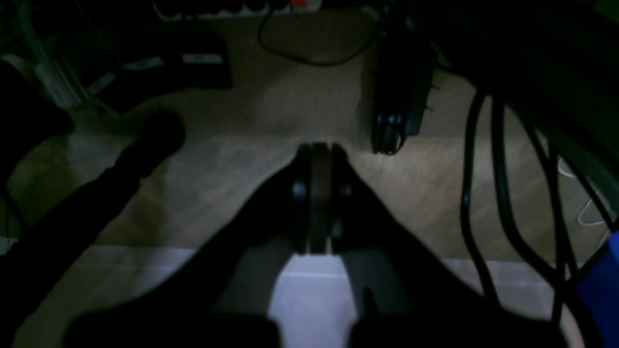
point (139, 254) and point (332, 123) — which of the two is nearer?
point (332, 123)

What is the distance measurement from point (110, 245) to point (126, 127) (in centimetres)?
65.3

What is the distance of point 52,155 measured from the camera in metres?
0.80

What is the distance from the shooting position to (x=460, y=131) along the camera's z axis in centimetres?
68.6

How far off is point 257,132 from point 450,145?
528 millimetres

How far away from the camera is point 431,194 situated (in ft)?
2.70

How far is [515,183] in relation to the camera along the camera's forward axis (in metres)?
0.82

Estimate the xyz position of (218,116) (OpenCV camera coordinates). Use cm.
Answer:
(-25.4, -15.8, 69.1)

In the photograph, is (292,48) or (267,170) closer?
(292,48)

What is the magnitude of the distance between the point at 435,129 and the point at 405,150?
9.3cm

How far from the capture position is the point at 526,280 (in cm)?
109.5

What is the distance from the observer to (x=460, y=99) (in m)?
0.63

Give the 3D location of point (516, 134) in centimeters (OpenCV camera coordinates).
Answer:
(55.7, -11.8, 72.0)

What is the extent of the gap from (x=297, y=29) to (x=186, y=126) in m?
0.39

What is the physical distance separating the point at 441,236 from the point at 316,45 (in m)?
0.78

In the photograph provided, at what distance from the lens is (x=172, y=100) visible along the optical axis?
66.6 centimetres

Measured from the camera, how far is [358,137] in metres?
0.70

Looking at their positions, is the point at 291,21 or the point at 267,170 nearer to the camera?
the point at 291,21

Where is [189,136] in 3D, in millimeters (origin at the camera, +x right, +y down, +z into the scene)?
(-349, -113, 734)

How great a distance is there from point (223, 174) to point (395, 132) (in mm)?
522

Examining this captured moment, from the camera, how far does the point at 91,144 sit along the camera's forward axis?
76.5 cm
